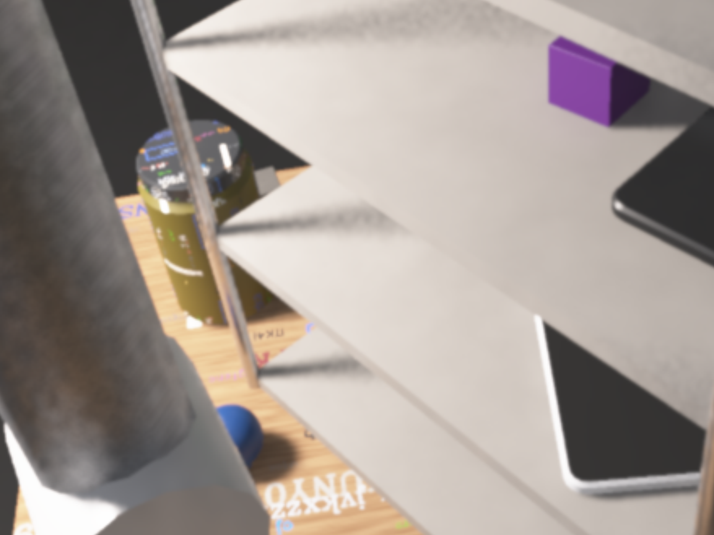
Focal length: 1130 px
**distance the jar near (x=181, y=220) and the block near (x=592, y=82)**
35.0 cm

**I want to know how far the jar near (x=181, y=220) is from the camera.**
75.7 cm

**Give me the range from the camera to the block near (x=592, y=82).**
49.0 cm

